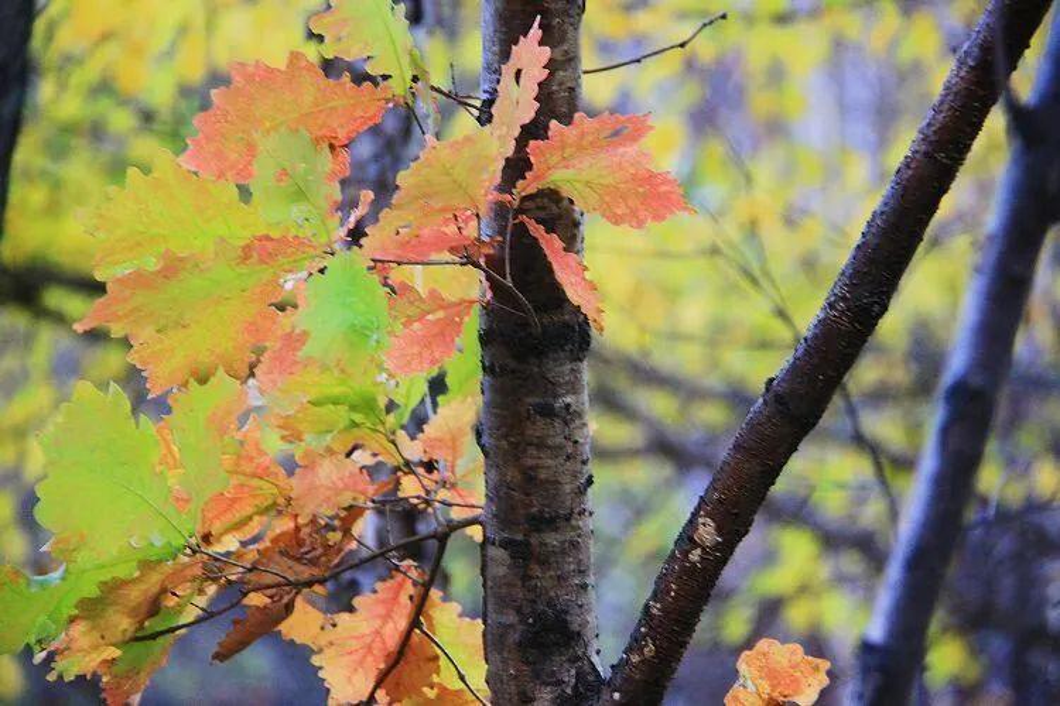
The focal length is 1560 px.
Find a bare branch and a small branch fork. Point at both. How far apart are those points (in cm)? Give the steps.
Bare branch: at (660, 50), depth ≈ 95.7 cm
Small branch fork: at (308, 579), depth ≈ 90.5 cm
Offset in the image plane ≈ 38.1 cm
Depth offset = 95.7 − 90.5 = 5.2 cm
Straight-line distance = √(offset in the image plane² + depth offset²) = √(38.1² + 5.2²) = 38.5 cm
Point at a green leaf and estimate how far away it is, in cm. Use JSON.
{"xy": [167, 218], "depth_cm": 83.5}
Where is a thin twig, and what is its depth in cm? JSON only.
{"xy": [372, 557], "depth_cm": 88.5}
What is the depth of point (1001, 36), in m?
0.797
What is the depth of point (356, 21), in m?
0.845
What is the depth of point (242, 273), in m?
0.821
